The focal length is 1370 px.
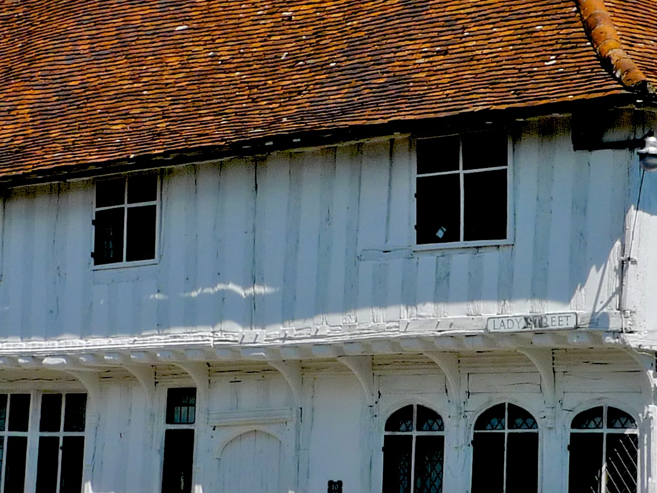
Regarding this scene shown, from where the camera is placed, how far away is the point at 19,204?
1963cm

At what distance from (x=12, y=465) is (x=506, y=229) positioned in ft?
28.1

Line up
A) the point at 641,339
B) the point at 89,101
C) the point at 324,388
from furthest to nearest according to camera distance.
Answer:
the point at 89,101
the point at 324,388
the point at 641,339

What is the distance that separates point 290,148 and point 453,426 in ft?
12.8

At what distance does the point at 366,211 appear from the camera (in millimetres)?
16064

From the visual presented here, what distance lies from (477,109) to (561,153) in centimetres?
103

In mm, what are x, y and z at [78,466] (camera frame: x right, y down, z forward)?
(-3383, 2994, 19011)

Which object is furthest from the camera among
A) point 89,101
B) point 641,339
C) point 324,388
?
point 89,101

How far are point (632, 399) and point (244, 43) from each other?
7.95 metres

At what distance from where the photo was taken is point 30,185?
63.5 ft

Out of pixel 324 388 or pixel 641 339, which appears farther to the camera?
pixel 324 388

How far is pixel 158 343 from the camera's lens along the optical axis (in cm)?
1752

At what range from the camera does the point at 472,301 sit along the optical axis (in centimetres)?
1497

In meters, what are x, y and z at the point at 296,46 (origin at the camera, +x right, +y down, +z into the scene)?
(-0.42, -2.67, 18.44)

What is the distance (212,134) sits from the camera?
1736cm

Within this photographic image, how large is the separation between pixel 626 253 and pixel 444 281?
7.07ft

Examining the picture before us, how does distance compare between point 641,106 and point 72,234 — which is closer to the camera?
point 641,106

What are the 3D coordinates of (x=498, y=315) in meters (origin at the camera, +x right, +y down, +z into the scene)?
(1.84, 0.75, 14.73)

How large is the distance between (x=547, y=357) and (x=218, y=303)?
4.43 metres

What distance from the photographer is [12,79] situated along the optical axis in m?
22.0

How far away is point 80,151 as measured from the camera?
61.6 feet

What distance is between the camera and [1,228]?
19754 millimetres
